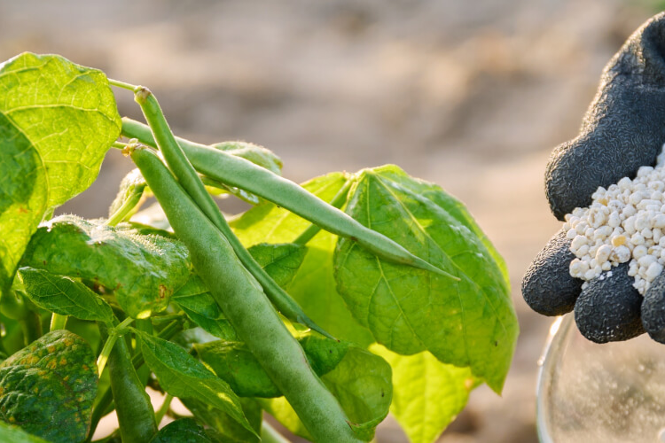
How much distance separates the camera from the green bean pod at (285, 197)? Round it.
41 centimetres

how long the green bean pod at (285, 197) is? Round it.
12 centimetres

